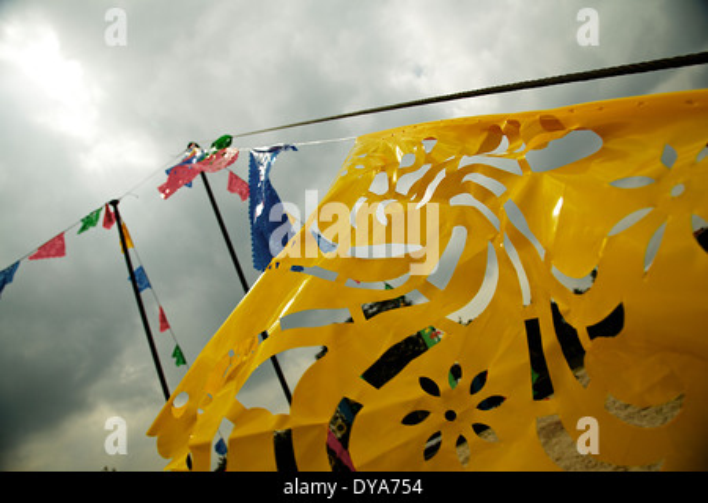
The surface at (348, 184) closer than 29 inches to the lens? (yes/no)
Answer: no
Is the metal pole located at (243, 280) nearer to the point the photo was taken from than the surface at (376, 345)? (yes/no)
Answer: no
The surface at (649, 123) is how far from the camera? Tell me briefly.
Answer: It's 32.8 inches away.
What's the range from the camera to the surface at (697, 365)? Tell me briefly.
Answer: Estimated at 29.1 inches.
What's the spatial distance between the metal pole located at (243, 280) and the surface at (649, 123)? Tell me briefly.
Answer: Approximately 104.3 inches.
